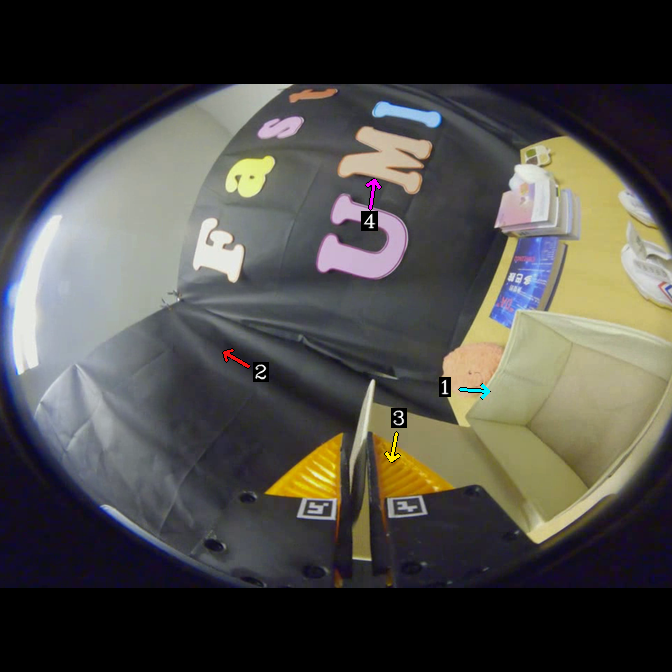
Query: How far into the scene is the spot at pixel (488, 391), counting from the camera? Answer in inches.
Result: 10.5
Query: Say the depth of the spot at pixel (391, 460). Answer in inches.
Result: 4.1
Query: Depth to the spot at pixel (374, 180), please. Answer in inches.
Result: 25.0
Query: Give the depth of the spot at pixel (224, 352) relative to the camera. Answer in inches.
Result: 31.1
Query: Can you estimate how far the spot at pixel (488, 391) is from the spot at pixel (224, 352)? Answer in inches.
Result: 32.4
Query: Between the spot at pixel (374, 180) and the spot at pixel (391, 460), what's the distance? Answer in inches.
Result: 35.4
